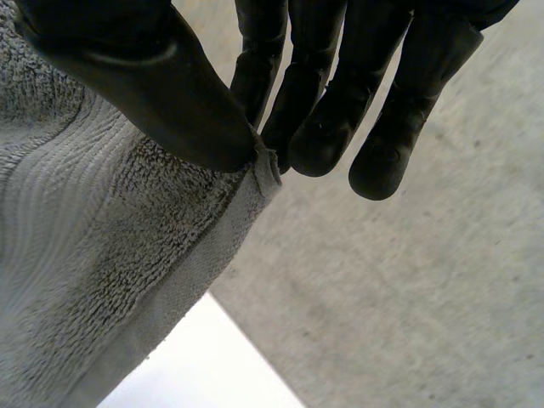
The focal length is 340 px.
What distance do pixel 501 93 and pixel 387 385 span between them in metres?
0.578

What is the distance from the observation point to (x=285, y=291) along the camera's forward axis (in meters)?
0.702

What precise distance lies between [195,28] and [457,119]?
600 mm

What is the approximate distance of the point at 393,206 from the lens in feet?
2.100

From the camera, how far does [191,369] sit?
537 mm

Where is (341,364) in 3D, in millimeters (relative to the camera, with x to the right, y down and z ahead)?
(144, 326, 665)

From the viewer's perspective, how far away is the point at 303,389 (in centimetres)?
68.7

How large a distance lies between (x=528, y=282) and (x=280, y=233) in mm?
451

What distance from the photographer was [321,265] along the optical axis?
2.229ft

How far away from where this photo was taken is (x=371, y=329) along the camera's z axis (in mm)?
648

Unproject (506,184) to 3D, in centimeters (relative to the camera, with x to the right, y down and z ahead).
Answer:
(41.8, -3.0, 58.5)

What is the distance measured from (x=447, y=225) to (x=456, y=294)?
12.6cm

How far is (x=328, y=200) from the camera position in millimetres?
677

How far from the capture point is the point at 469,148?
0.603m

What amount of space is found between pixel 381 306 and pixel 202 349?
1.127 ft

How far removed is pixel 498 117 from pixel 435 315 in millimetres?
375

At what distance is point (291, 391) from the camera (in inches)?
27.08

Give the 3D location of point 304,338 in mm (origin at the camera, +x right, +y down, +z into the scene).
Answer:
(74, 283, 688)
